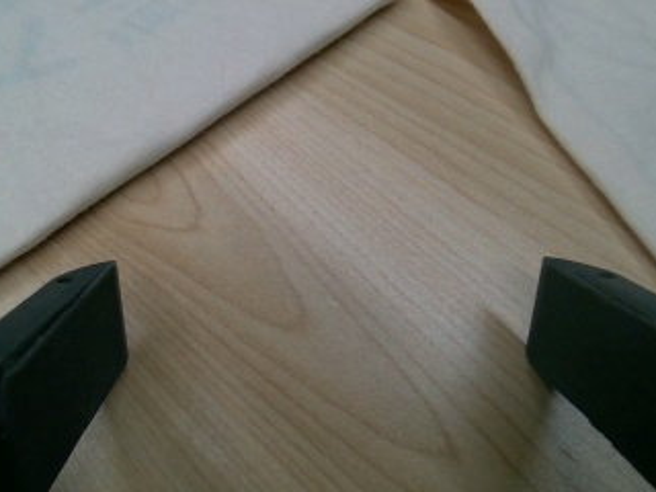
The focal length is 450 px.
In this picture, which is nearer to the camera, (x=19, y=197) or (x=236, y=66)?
(x=19, y=197)

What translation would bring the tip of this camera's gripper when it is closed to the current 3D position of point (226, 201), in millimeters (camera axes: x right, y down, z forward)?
(-24, -20, 2)

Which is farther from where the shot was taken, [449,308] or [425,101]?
[425,101]

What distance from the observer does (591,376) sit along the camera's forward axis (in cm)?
7.7

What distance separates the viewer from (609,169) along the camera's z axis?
126mm

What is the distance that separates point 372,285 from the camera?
10.7 centimetres

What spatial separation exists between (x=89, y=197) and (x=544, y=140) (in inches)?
4.94

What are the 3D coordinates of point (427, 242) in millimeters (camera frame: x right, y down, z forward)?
(24, -1, 114)

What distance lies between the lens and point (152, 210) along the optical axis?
111mm

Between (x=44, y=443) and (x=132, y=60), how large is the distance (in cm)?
11.0

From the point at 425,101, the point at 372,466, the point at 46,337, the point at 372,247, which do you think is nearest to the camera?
the point at 46,337

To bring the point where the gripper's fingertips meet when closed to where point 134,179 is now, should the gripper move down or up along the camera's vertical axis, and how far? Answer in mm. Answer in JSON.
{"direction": "up", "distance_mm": 27}

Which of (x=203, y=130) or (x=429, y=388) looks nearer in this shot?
(x=429, y=388)

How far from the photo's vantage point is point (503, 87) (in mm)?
142

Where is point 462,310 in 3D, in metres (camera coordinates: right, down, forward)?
(0.031, 0.015, 0.106)

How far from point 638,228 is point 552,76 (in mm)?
52

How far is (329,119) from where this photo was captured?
13.0cm

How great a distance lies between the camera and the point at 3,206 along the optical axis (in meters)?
0.103

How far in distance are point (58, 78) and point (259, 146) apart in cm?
6.3

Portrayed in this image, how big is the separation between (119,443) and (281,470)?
0.108 ft

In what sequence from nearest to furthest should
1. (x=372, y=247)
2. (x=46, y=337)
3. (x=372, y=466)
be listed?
(x=46, y=337), (x=372, y=466), (x=372, y=247)

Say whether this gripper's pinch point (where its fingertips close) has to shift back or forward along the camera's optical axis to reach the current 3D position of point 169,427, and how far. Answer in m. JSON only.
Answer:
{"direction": "back", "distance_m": 0.025}

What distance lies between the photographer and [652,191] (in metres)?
0.124

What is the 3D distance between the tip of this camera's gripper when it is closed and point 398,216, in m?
0.026

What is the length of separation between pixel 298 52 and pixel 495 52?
6.5cm

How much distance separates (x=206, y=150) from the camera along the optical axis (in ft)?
0.398

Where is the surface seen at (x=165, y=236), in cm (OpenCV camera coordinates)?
(-4.1, -0.2, 10.8)
